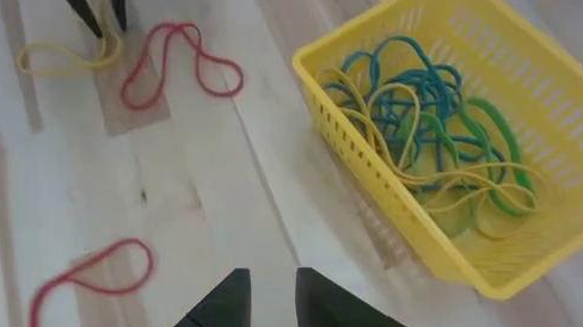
Please estimate how far the yellow bin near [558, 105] lies ahead of the gripper tips along its pointing axis. Reply in plain English.

The gripper's remaining advance to be level with the yellow bin is 114 millimetres.

To center the gripper on the yellow bin, go left or right? Reply in plain English.

For alignment with the yellow bin, the direction of travel is right.

